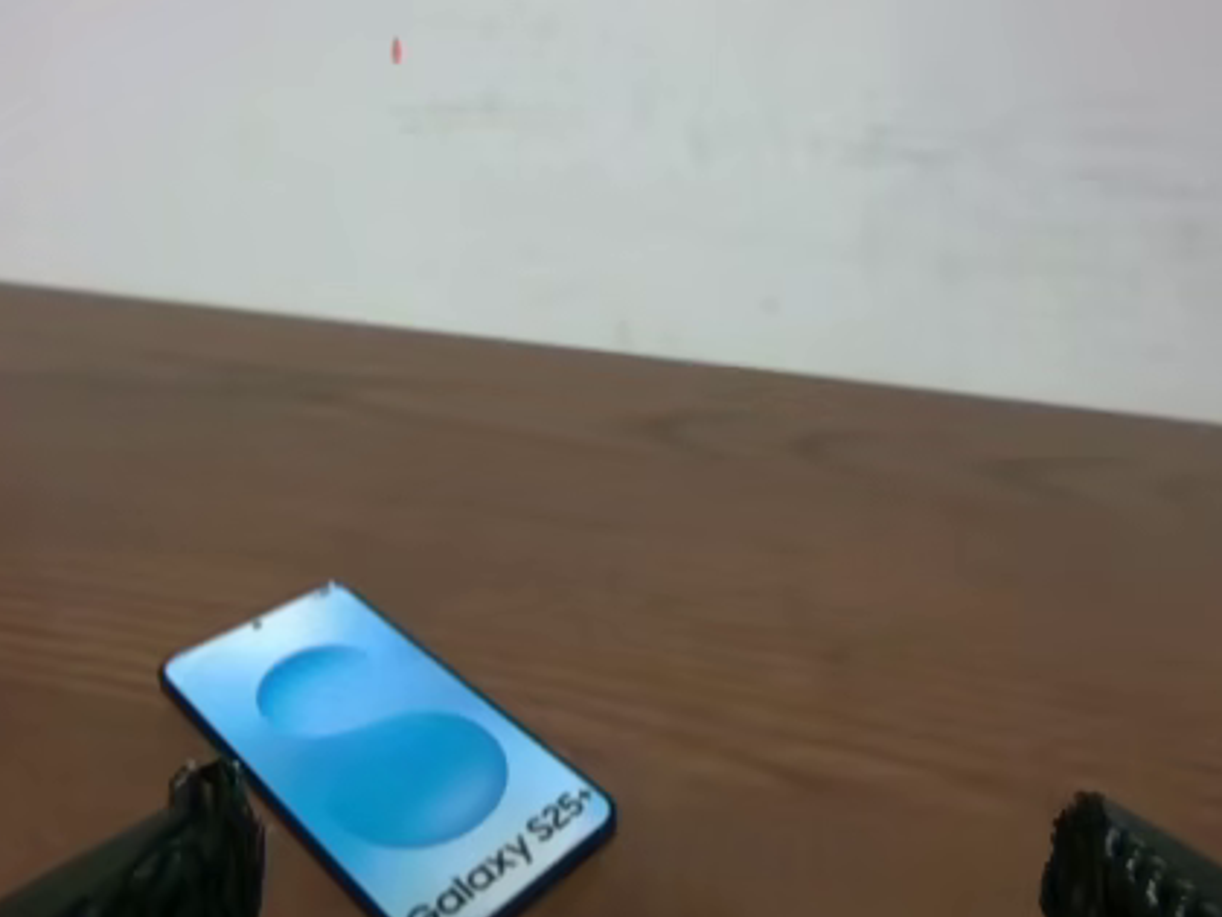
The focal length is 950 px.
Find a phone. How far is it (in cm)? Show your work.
Location: (429, 799)
Endpoints: (296, 831), (463, 681)
Size in the image = √((463 − 296)² + (831 − 681)²) = 224 px
Real size ≈ 7.4 cm
Depth = focal length × real size / size in the image = 950 × 7.4 / 224 = 31.4 cm
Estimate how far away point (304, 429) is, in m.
0.49
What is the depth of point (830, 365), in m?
0.61
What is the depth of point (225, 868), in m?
0.10
